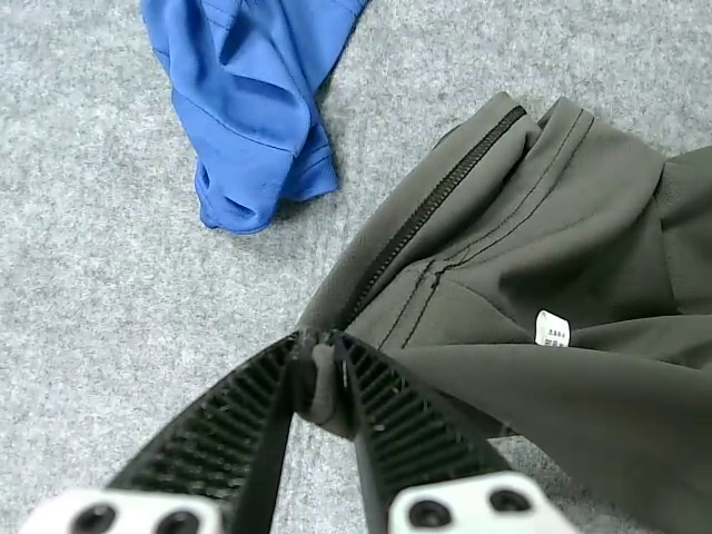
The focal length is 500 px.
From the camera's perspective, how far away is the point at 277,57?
0.258 m

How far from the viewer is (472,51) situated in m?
0.264

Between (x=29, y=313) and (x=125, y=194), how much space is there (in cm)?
9.7

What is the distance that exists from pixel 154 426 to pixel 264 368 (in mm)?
216

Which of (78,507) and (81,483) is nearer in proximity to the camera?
(78,507)

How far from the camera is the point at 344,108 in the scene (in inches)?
10.97

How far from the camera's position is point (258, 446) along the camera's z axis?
90 millimetres

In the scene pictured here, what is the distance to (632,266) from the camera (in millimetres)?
208

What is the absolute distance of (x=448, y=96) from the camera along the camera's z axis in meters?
0.265

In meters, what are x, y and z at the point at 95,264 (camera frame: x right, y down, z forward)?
(-0.149, 0.001, 0.308)

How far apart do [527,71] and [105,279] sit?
0.264 m

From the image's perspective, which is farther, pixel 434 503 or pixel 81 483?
pixel 81 483

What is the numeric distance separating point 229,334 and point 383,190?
11.9 cm

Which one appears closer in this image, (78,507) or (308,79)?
(78,507)

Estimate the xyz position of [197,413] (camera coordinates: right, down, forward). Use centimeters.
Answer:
(-2.7, 2.9, 9.6)

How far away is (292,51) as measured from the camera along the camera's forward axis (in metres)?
0.266

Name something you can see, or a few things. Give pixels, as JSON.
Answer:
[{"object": "dark zipper", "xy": [435, 205]}, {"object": "small white tag", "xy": [550, 329]}]

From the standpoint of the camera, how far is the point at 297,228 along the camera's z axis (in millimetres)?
283
